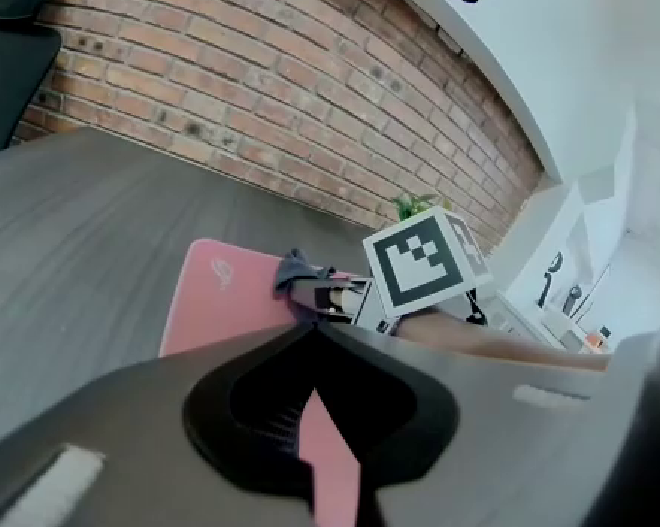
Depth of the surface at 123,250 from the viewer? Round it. Somewhere near 0.21 m.
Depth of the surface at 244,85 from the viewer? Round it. Somewhere near 0.41 m.
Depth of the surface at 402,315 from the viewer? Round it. Somewhere near 0.17 m.
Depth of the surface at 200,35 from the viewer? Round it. Somewhere near 0.30 m.
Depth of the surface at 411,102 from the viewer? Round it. Somewhere near 0.55 m.
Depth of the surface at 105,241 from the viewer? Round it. Somewhere near 0.20 m.
